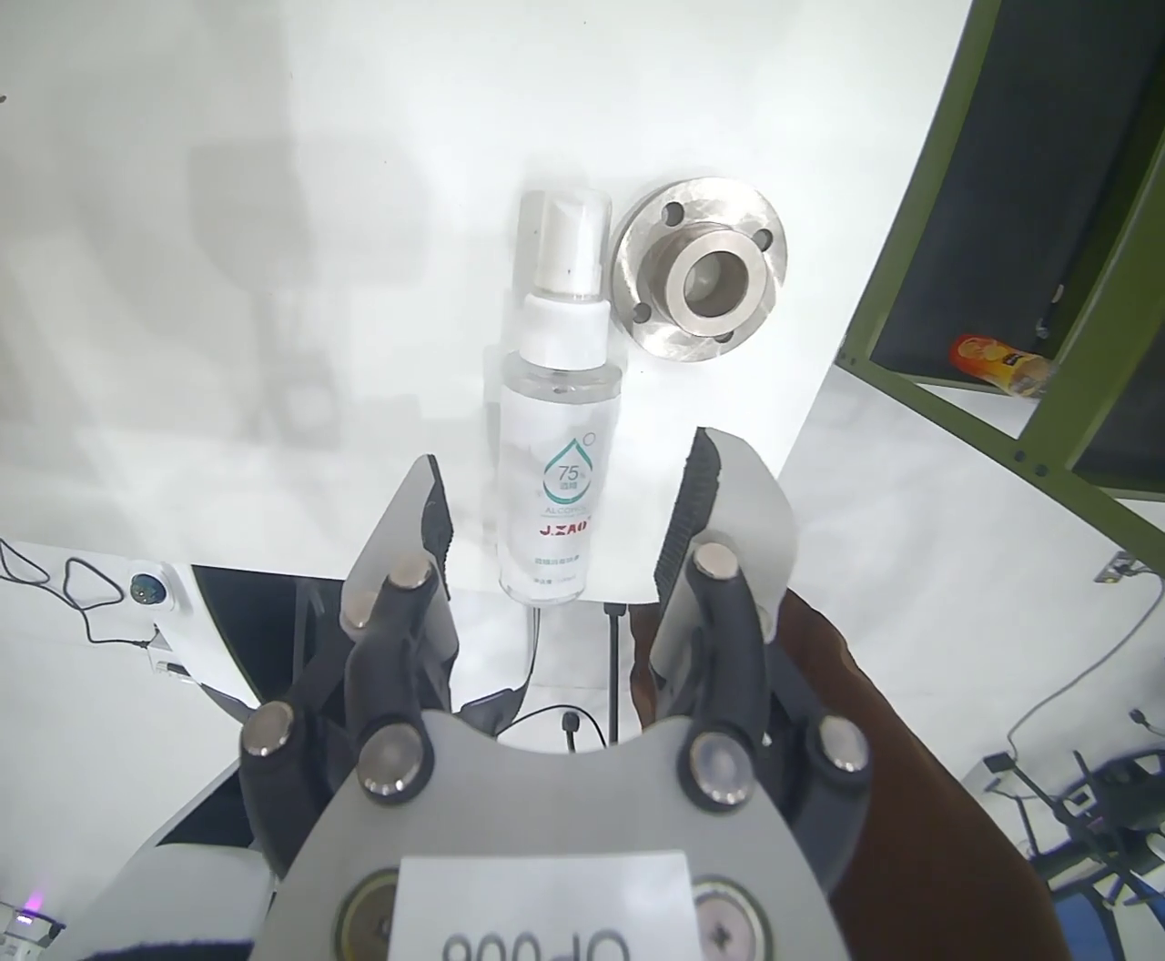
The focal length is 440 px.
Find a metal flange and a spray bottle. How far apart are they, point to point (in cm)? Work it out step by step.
Metal flange: at (697, 275), depth ≈ 13.2 cm
Spray bottle: at (560, 385), depth ≈ 12.9 cm
Offset across the image ≈ 5.4 cm
Depth offset = 13.2 - 12.9 = 0.3 cm
Distance = √(offset across the image² + depth offset²) = √(5.4² + 0.3²) = 5.4 cm
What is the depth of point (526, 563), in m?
0.16
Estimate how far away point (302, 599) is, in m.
0.69
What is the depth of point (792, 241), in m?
0.14
